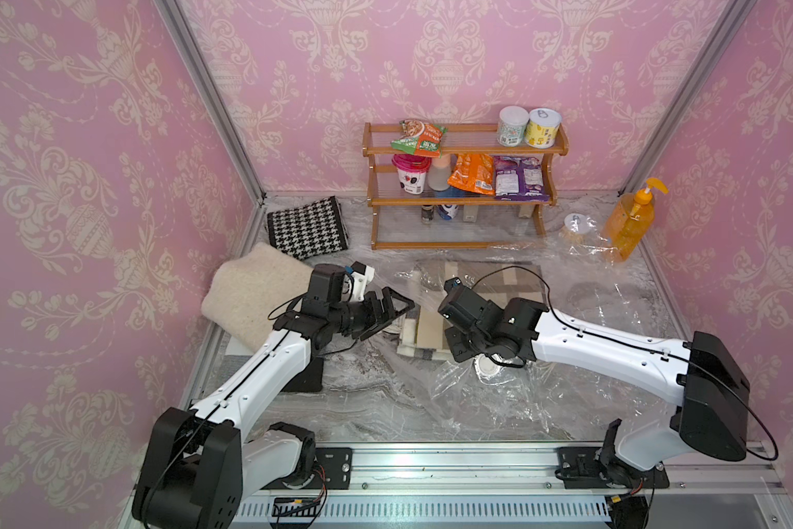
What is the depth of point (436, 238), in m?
1.139
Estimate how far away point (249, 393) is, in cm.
48.2
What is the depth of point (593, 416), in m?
0.811
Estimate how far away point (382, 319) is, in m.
0.724
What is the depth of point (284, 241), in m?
1.054
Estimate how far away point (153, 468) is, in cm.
41.2
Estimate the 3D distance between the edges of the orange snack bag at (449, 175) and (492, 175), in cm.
12.5
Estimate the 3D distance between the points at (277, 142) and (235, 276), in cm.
40.4
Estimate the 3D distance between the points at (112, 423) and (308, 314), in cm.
41.5
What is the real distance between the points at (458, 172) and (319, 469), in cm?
72.9
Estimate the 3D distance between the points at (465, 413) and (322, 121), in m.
0.814
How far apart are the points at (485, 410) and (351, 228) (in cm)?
61.0
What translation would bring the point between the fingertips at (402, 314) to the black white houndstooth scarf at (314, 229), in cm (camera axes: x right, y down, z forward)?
-26.4, -18.1, 26.8
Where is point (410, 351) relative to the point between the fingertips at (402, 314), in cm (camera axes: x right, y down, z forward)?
1.4, 9.9, 6.6
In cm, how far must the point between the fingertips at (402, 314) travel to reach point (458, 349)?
15.8
